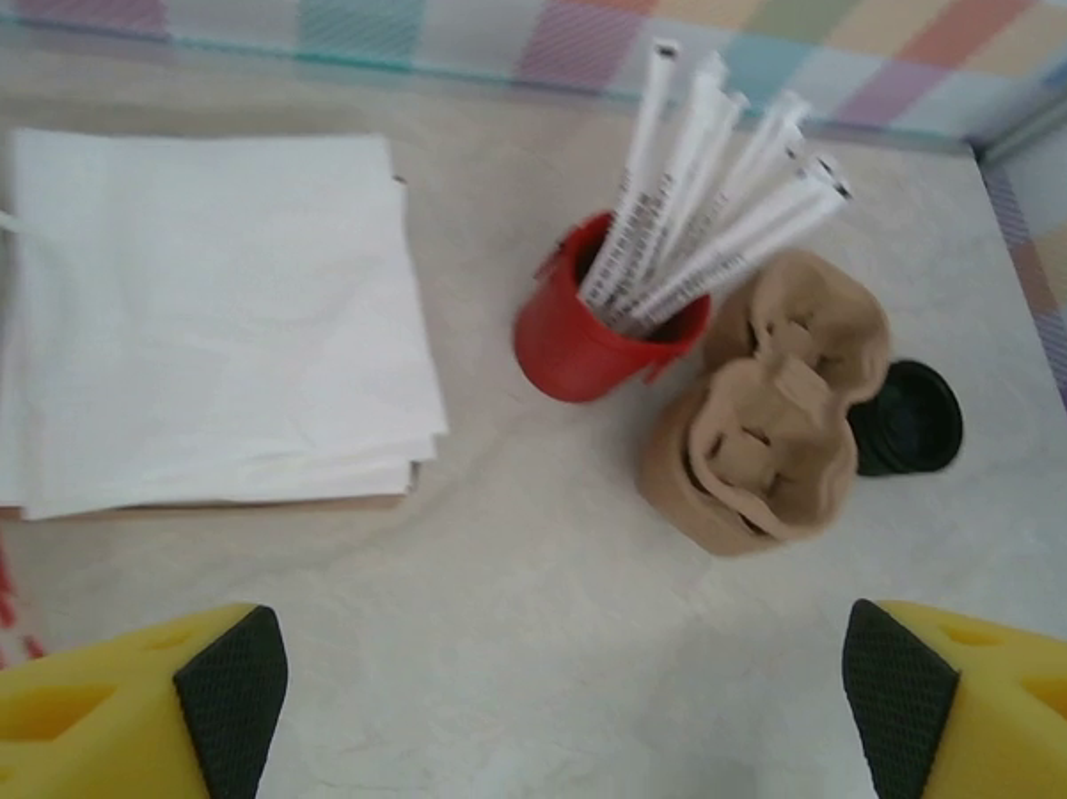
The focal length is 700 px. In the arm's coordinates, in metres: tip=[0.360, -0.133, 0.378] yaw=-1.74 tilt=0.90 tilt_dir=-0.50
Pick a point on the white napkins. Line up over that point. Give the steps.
White napkins: pixel (206, 320)
Going straight down, the gripper lands at: (328, 650)
Error right in the picture ~ -0.086 m
Error up in the picture ~ 0.167 m
Picture right, in the arm's axes = (cos(yaw), sin(yaw)) = (cos(-1.74), sin(-1.74)) = (-0.168, -0.986)
Picture up, in the arm's axes = (-sin(yaw), cos(yaw)) = (0.986, -0.168)
Move = error right * picture right + error up * picture up = -0.086 * (-0.168, -0.986) + 0.167 * (0.986, -0.168) = (0.179, 0.057) m
Goal = tip + move = (0.360, -0.133) + (0.179, 0.057) = (0.539, -0.076) m
Distance to move = sqrt(0.179**2 + 0.057**2) = 0.188 m
Lined up to begin with (within 0.02 m)? 0.188 >= 0.02, so no
